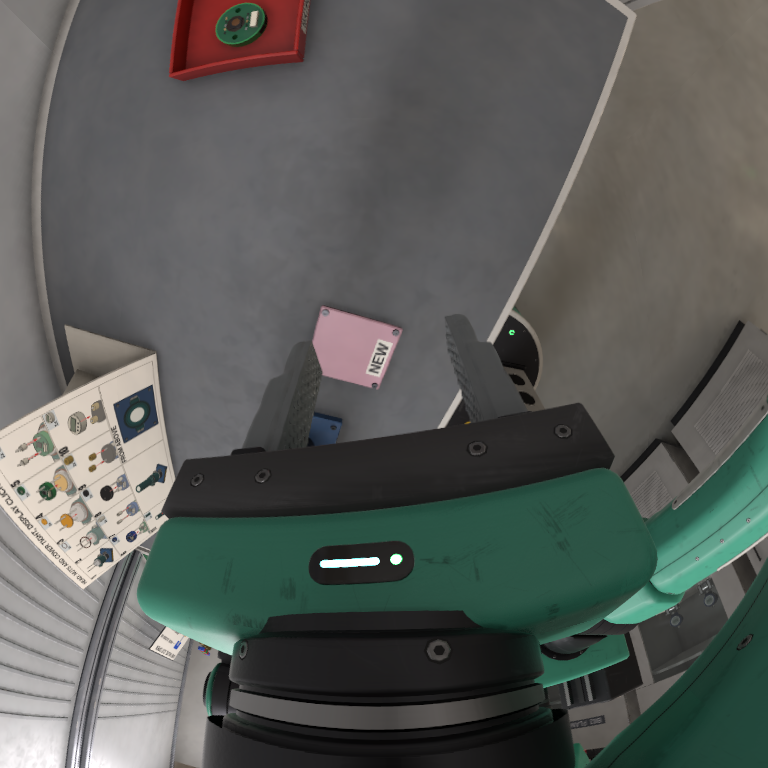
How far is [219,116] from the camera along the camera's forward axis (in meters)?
0.234

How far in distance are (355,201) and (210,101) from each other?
0.193m

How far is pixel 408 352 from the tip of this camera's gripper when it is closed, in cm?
24.2

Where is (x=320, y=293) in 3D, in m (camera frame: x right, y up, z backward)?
(-0.069, 0.099, -0.357)

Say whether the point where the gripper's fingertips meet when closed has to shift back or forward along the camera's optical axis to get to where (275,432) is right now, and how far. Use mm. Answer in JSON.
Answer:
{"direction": "back", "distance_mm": 54}

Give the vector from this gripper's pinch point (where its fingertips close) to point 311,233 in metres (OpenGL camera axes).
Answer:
(-0.072, 0.134, -0.153)

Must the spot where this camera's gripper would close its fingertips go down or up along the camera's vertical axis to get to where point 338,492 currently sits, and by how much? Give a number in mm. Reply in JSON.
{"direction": "down", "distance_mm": 42}

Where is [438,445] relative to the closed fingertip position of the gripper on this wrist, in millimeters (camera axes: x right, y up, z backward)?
(14, -33, 89)

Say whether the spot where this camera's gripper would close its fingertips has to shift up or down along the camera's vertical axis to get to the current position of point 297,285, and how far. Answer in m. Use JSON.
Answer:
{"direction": "up", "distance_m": 0.088}

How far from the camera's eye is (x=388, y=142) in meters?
0.264

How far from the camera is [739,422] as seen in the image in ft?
3.753

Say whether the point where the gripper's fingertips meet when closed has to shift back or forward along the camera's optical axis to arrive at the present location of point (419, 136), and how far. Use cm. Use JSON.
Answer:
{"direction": "forward", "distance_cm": 9.6}

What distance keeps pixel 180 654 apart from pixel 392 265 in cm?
231.1

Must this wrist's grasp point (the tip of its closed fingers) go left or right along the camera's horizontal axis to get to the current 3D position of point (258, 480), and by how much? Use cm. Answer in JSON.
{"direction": "left", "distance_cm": 2.8}

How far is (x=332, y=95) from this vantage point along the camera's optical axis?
23.3cm

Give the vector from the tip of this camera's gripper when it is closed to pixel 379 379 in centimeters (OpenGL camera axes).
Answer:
(-0.4, -1.3, -25.5)

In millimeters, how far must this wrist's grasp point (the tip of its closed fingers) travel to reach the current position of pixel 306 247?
218

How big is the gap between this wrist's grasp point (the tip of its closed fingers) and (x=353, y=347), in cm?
23.1

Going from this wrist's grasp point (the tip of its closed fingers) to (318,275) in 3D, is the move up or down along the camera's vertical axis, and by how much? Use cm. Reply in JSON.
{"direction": "up", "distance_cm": 9.7}

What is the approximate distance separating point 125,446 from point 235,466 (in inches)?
18.97
